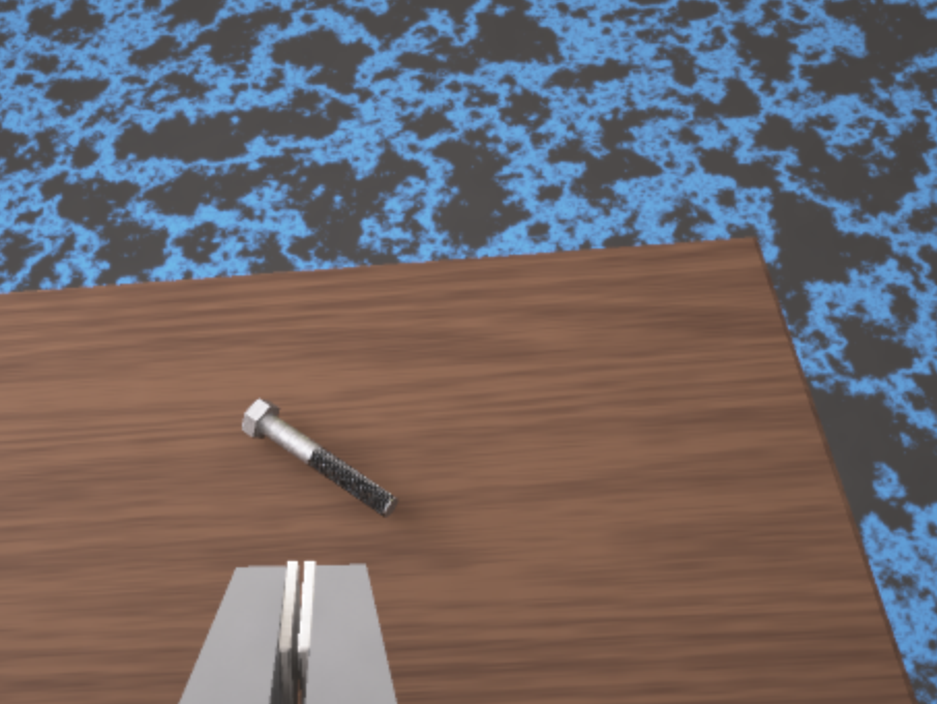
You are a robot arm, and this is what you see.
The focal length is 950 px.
1. What forward distance along the approach axis separates the fingertips from the bolt seen at (315, 456), in cm? A rough figure will do. Number only.
5
2. Along the direction of approach, how far does pixel (259, 500) lie ahead of the tips, in cm? A rough figure will do. Number only.
5
